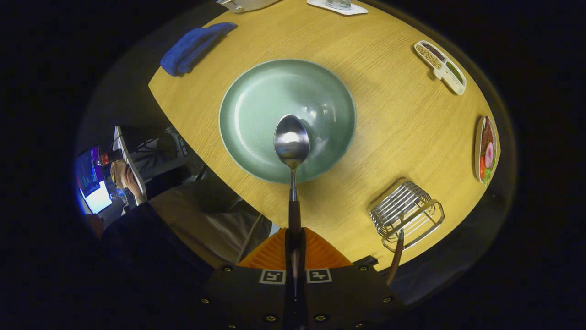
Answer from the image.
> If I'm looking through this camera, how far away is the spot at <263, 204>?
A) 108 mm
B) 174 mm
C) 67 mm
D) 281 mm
D)
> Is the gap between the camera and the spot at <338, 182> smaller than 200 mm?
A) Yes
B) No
B)
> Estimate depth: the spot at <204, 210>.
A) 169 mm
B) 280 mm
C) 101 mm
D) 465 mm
B)
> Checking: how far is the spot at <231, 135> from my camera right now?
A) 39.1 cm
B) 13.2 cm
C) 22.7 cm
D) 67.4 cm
C)
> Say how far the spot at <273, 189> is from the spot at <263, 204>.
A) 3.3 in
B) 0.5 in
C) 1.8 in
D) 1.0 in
C)
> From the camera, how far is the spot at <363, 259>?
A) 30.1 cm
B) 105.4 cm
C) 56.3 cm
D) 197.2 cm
A)
